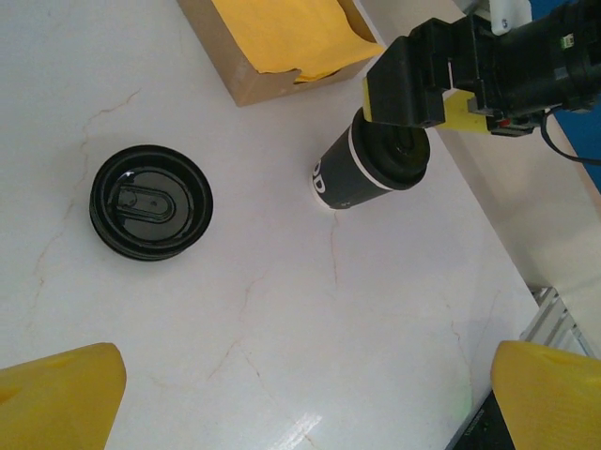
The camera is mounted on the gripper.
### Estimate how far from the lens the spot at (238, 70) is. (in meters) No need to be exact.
0.38 m

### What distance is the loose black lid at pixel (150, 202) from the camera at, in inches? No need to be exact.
12 in

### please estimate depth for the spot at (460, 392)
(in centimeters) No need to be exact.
44 cm

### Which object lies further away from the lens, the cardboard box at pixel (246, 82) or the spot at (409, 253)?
the spot at (409, 253)

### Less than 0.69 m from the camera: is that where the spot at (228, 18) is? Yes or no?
yes

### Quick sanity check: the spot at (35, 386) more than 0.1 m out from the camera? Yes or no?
no

